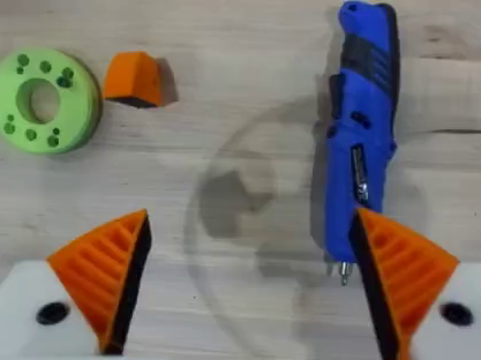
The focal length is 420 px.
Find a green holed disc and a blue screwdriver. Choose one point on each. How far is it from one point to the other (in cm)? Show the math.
Green holed disc: at (32, 67), depth ≈ 34.6 cm
Blue screwdriver: at (366, 84), depth ≈ 32.0 cm
Offset in the image plane ≈ 26.7 cm
Depth offset = 34.6 - 32.0 = 2.6 cm
Total distance = √(offset in the image plane² + depth offset²) = √(26.7² + 2.6²) = 26.8 cm
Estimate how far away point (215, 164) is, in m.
0.371
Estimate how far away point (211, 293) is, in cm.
38.7
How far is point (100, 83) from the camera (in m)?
0.365
